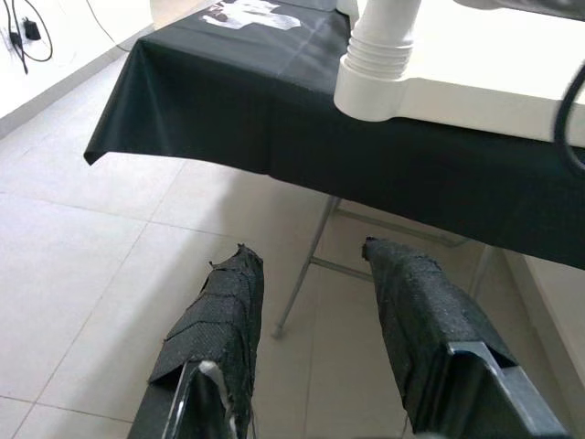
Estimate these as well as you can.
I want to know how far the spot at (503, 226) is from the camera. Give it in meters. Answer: 0.358 meters.
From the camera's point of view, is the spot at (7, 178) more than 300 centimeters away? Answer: No.
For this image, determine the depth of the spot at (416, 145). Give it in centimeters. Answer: 33.7 centimeters.
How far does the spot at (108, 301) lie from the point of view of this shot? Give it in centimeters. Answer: 85.5 centimeters.
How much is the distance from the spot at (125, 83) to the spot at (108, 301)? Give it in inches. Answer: 25.2 inches.
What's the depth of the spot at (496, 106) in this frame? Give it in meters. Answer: 0.303 meters.
